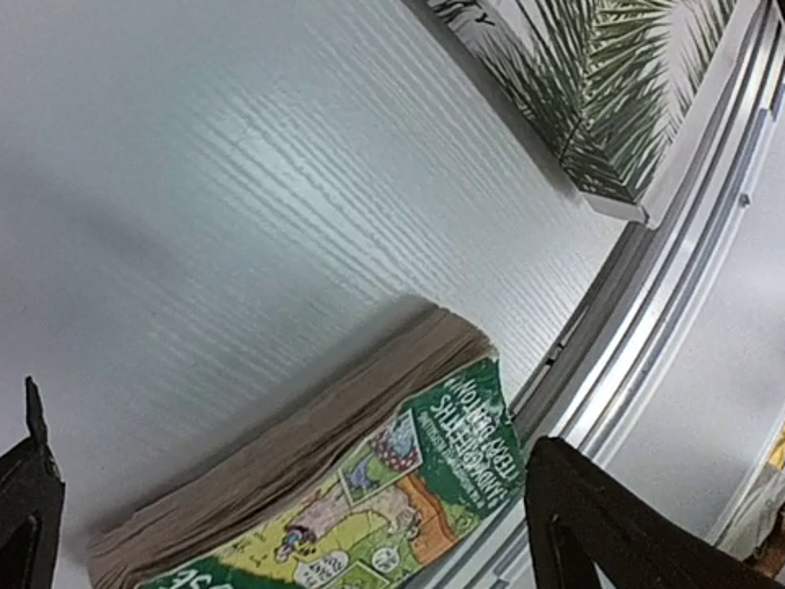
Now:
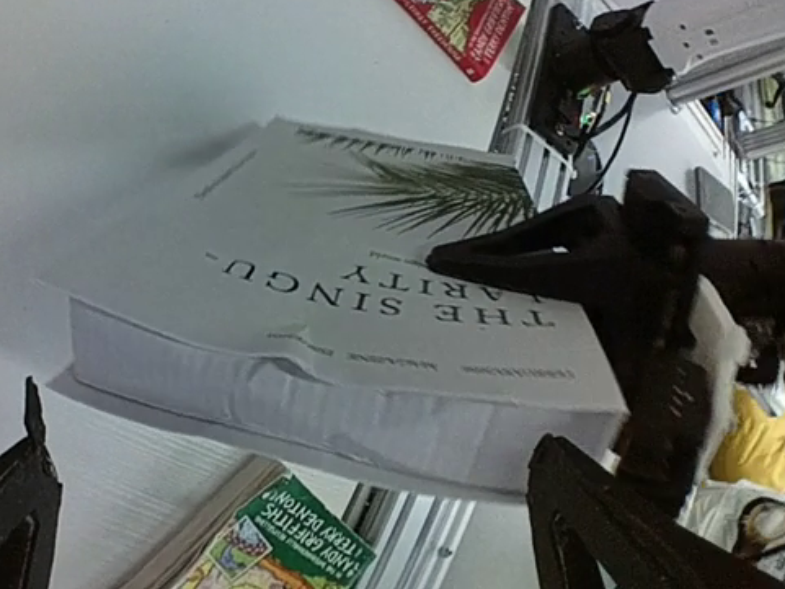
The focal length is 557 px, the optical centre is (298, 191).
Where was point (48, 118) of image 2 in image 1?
out of view
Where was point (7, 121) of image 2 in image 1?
out of view
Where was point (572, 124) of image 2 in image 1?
out of view
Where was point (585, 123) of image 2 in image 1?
out of view
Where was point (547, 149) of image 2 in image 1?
[781, 23]
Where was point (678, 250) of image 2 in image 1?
moved
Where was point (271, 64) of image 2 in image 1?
out of view
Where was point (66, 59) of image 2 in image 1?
out of view
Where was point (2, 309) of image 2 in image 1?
out of view
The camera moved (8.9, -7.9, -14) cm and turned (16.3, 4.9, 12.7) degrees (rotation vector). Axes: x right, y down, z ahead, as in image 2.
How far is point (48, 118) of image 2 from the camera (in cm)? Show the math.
Same point in image 1: out of view, so can't triangulate
Estimated depth ~ 35.2 cm
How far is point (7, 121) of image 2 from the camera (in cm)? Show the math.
Same point in image 1: out of view, so can't triangulate
Estimated depth ~ 33.9 cm
